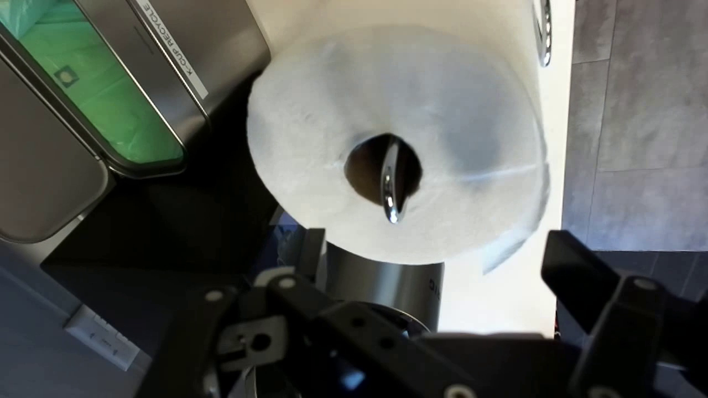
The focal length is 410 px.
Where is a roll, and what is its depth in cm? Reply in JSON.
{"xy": [401, 80], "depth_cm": 16.4}
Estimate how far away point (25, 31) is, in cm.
37.8
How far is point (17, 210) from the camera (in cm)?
37.8
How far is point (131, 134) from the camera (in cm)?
44.6
